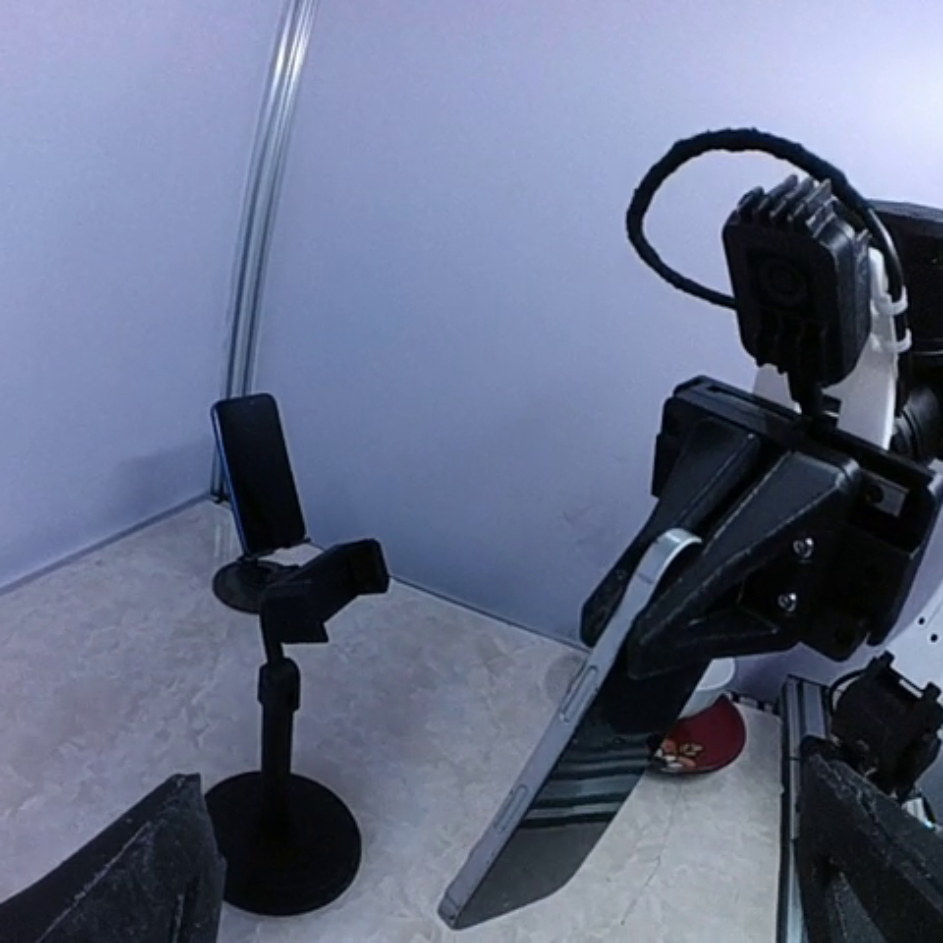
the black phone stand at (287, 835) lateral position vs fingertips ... left: 13 centimetres
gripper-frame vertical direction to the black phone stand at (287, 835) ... down
